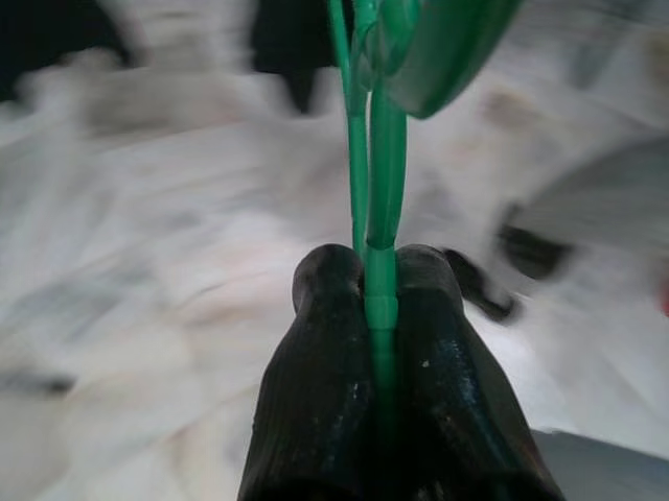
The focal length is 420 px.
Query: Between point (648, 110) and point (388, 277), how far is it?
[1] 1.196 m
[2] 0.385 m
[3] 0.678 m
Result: [1] 1.196 m
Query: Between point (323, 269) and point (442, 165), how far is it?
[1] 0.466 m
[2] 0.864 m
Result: [2] 0.864 m
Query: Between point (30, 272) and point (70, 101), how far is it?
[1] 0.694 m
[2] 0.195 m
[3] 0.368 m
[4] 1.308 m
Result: [3] 0.368 m
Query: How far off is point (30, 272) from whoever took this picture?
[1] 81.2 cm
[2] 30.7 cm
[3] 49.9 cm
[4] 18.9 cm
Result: [1] 81.2 cm
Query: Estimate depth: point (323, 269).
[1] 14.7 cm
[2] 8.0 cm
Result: [2] 8.0 cm
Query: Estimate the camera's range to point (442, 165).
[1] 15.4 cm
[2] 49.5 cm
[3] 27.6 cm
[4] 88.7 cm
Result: [4] 88.7 cm
